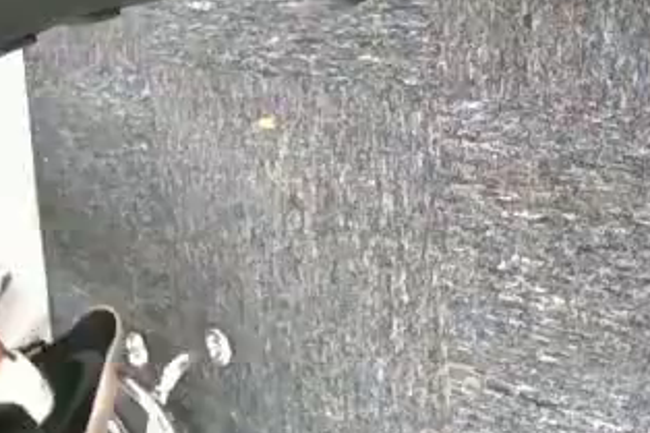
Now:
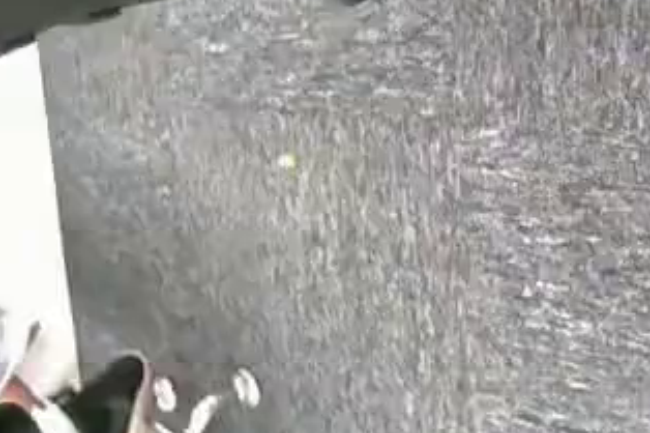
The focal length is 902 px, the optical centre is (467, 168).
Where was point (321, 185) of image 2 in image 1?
[301, 149]
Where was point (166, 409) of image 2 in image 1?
[137, 364]
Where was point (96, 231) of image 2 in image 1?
[71, 184]
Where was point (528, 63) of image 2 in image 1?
[514, 37]
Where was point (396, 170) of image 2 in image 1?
[376, 138]
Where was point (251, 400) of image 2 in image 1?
[222, 359]
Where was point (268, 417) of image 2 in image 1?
[239, 377]
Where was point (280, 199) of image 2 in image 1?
[259, 161]
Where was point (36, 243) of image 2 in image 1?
[10, 193]
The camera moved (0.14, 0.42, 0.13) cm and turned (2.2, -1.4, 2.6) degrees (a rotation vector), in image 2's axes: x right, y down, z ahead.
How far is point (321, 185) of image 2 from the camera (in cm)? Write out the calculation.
Match in image 1: (301, 149)
Lens distortion: small
With the camera's turn undone = (301, 149) rotated by (-2.2, 1.4, -2.6) degrees = (324, 191)
Shift in y = 191 − 185 = 6 px, too small to triangulate
Depth by eye ≈ 73.0 cm
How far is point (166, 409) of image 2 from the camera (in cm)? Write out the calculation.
Match in image 1: (137, 364)
Lens distortion: small
With the camera's turn undone = (137, 364) rotated by (-2.2, 1.4, -2.6) degrees = (169, 413)
Shift in y = 413 − 409 = 4 px, too small to triangulate
Depth by eye ≈ 98.3 cm
